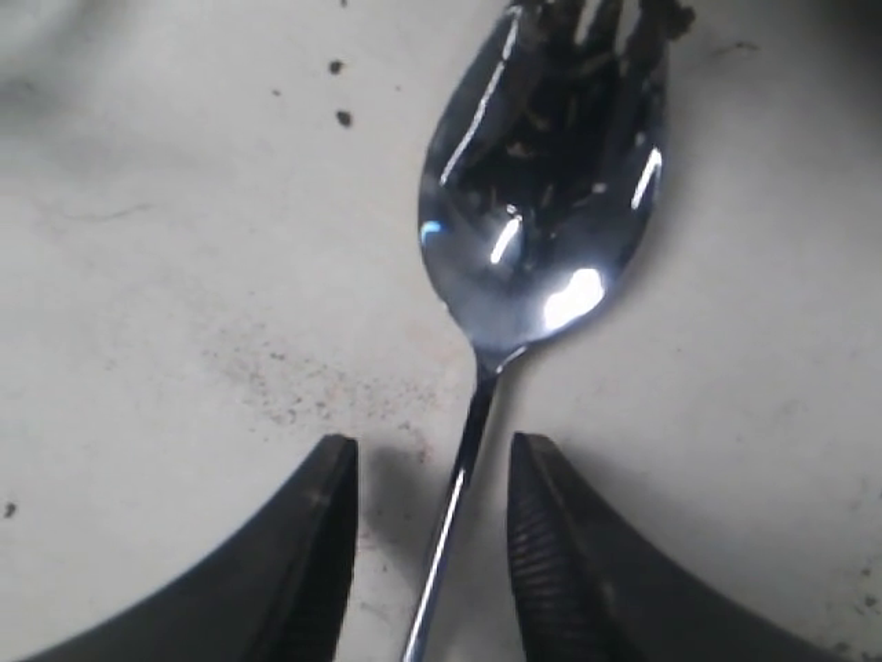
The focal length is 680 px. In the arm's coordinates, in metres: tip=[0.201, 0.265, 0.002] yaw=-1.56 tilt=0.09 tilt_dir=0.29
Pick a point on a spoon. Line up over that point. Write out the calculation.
Spoon: pixel (543, 157)
Going straight down, the gripper lands at: (436, 457)
Offset right in the image ≈ 0.016 m
Offset up in the image ≈ 0.056 m
Image right, in the arm's axes = (cos(yaw), sin(yaw)) = (cos(-1.56), sin(-1.56)) = (0.011, -1.000)
Image up, in the arm's axes = (-sin(yaw), cos(yaw)) = (1.000, 0.011)
Move = offset right * image right + offset up * image up = 0.016 * (0.011, -1.000) + 0.056 * (1.000, 0.011) = (0.056, -0.015) m
New position = tip + move = (0.201, 0.265) + (0.056, -0.015) = (0.257, 0.250) m
Length of the move = sqrt(0.056^2 + (-0.015)^2) = 0.058 m
Lined up to begin with (within 0.02 m)? 0.058 >= 0.02, so no
